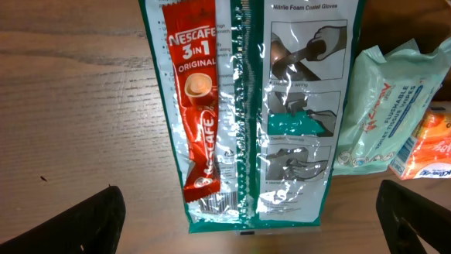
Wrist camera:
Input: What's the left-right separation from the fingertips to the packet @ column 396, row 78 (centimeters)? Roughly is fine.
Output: 10 centimeters right
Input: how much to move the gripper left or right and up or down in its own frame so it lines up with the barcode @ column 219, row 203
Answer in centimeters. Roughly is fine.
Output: 2 centimeters left and 10 centimeters down
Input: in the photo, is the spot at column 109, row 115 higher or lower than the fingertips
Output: higher
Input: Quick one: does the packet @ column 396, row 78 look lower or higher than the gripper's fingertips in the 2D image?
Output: higher
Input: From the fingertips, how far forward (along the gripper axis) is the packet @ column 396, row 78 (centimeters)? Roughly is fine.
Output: ~9 centimeters
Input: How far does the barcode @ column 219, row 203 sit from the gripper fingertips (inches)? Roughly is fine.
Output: ~6 inches
